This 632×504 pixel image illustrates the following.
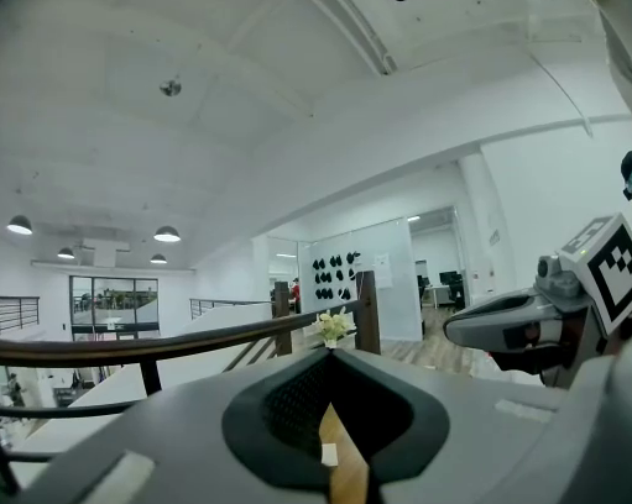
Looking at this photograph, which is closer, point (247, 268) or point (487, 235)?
point (487, 235)

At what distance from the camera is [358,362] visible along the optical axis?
85 mm

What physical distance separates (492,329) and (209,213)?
514.8 cm

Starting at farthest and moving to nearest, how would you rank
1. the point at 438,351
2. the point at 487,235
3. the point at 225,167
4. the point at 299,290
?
the point at 299,290, the point at 225,167, the point at 438,351, the point at 487,235

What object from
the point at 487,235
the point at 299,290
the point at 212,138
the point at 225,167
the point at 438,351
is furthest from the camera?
the point at 299,290

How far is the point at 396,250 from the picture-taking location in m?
3.40

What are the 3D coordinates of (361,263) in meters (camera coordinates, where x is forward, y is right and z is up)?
(3.830, 0.962, -0.244)

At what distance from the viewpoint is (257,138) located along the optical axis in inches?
111.50

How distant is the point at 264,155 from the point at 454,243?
5.08m

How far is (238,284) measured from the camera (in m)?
3.72

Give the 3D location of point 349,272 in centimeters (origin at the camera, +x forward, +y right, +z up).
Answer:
(400.1, 72.9, -44.5)

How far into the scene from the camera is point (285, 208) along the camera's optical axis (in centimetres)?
246.7

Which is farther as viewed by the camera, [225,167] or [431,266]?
[431,266]

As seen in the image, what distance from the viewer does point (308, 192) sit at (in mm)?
2200

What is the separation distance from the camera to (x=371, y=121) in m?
1.70

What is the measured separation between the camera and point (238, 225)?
3.28 meters

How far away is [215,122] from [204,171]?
120.8 centimetres

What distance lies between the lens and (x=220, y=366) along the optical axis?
177.5 cm

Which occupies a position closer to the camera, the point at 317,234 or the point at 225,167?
the point at 225,167

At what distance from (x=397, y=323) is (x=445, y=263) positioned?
264.9 cm

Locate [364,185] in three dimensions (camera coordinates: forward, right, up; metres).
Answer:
(1.823, 0.488, 0.683)

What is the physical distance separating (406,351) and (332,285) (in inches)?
85.27

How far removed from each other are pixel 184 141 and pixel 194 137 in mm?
191
